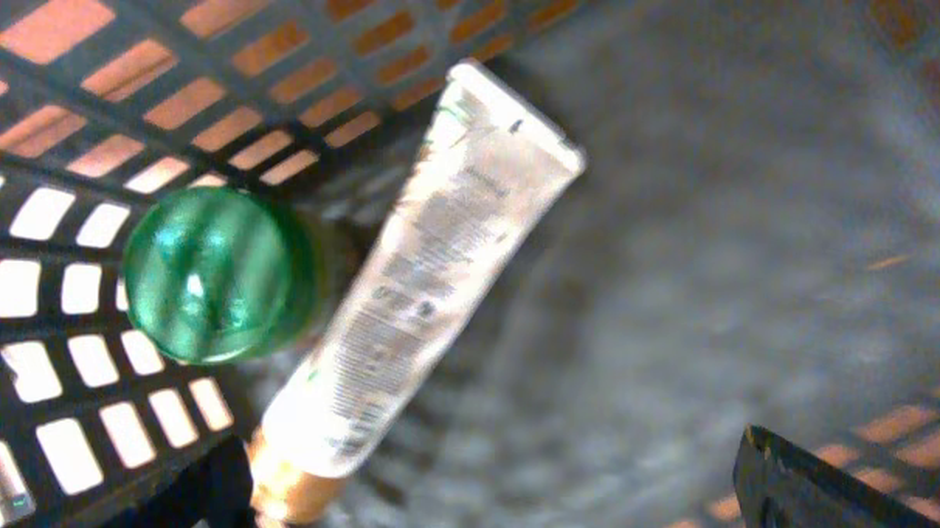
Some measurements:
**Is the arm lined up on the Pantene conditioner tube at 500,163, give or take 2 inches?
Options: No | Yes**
Yes

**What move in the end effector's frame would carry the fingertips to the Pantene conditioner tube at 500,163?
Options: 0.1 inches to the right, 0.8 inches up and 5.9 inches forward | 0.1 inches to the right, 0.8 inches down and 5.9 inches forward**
0.1 inches to the right, 0.8 inches up and 5.9 inches forward

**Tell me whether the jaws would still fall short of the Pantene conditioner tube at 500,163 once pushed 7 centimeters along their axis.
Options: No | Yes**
Yes

